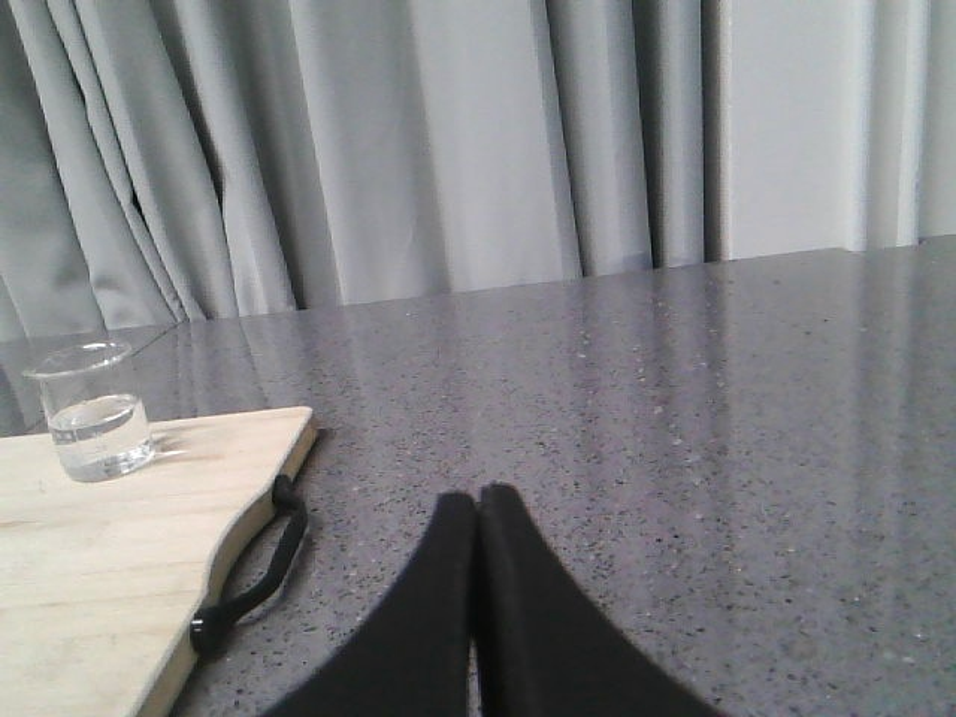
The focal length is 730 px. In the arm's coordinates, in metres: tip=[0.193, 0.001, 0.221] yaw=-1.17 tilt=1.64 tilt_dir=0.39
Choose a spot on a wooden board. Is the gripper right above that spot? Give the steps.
Wooden board: at (111, 563)
Where the gripper would land: below the picture
Offset right in the picture ≈ -0.166 m
Offset up in the picture ≈ 0.162 m
Picture right, in the arm's axes = (cos(yaw), sin(yaw)) = (cos(-1.17), sin(-1.17)) = (0.390, -0.921)
Picture up, in the arm's axes = (-sin(yaw), cos(yaw)) = (0.921, 0.390)
Move = offset right * picture right + offset up * picture up = -0.166 * (0.390, -0.921) + 0.162 * (0.921, 0.390) = (0.084, 0.216) m
New position = tip + move = (0.193, 0.001) + (0.084, 0.216) = (0.277, 0.217) m
Length of the move = sqrt(0.084^2 + 0.216^2) = 0.232 m
Lined up (within 0.02 m)? 0.232 >= 0.02, so no
